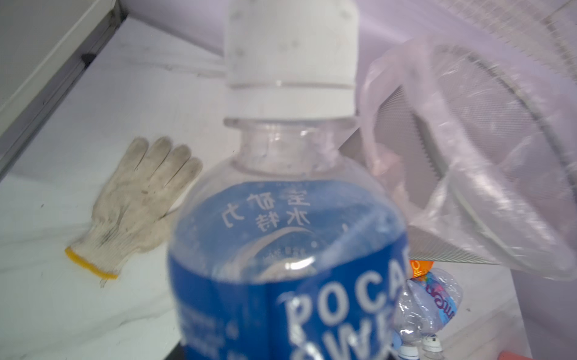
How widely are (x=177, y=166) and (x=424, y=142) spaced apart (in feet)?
1.219

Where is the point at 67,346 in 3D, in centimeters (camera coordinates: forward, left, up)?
(25.7, 28.4, -20.0)

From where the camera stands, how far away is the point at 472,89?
12.56 inches

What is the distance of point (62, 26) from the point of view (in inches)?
7.94

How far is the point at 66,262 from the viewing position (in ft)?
0.919

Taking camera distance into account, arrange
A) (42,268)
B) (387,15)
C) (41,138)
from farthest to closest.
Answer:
1. (387,15)
2. (41,138)
3. (42,268)

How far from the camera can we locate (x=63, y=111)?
33.6 centimetres

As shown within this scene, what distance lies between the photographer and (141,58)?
41.6cm

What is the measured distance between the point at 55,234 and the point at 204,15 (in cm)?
47.2

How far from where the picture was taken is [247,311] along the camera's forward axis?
0.071m

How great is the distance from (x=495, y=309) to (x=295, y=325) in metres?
0.738

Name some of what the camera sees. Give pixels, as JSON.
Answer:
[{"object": "blue-labelled bottle", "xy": [288, 249]}]

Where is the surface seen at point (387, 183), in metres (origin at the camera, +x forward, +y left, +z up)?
(0.217, -0.102, -0.003)

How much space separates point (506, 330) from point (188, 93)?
910mm

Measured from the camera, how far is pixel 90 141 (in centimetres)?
33.6

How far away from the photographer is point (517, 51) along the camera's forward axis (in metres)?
0.420

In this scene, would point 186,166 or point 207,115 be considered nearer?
point 186,166

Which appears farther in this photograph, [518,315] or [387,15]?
[518,315]
